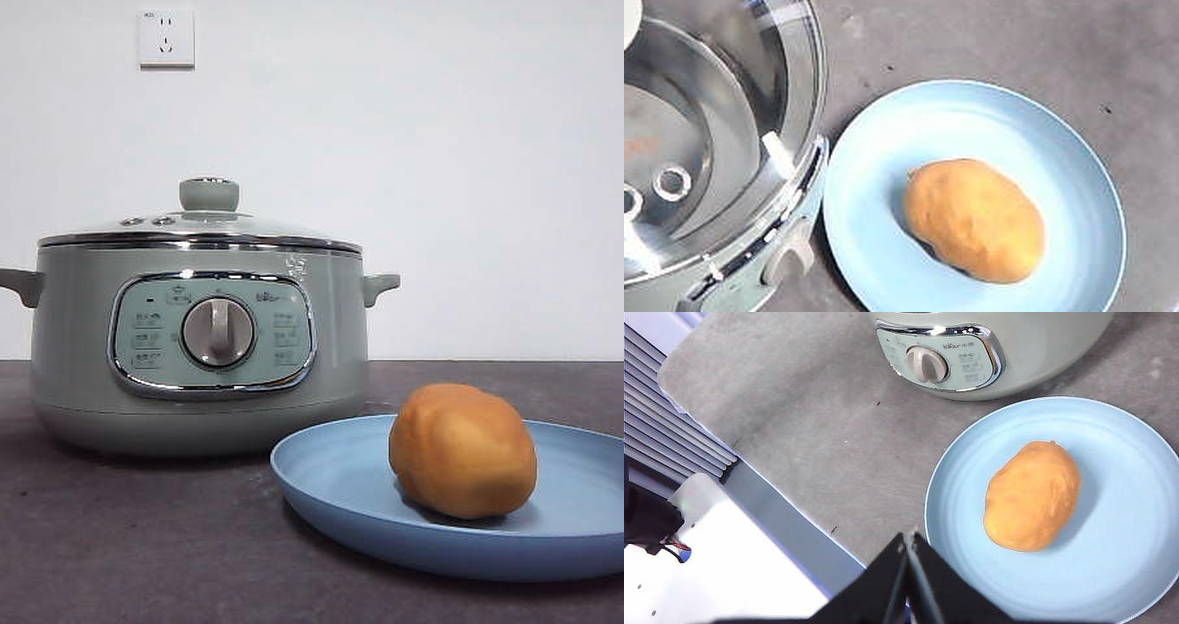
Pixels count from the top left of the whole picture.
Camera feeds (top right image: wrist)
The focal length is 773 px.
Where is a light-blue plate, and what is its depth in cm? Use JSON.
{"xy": [1082, 295], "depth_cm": 49.1}
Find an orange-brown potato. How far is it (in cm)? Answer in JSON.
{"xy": [975, 219], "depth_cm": 45.9}
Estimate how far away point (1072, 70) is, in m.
0.580
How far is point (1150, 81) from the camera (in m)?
0.588
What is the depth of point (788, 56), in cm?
39.2
